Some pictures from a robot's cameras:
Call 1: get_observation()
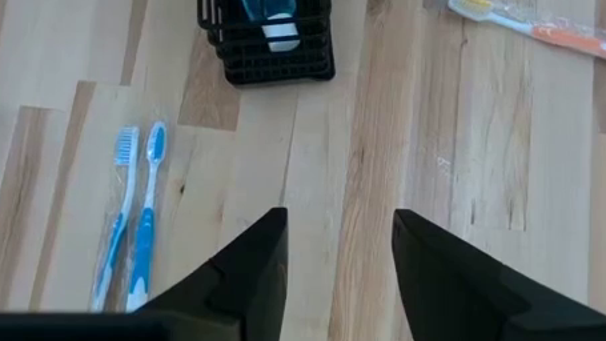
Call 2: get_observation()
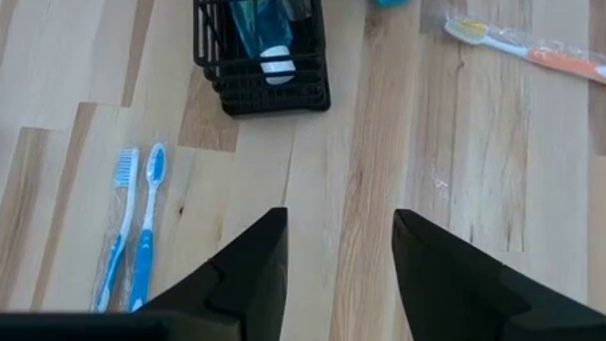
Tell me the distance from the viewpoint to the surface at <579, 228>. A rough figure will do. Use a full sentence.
The camera is separated from the surface at <579, 228> by 31 cm.
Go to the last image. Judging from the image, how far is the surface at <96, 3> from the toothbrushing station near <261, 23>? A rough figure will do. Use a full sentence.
A string stretched from the surface at <96, 3> to the toothbrushing station near <261, 23> would measure 16 cm.
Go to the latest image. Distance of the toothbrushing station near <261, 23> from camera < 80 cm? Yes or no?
Yes
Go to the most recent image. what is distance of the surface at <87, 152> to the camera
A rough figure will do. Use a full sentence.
The camera is separated from the surface at <87, 152> by 34 cm.
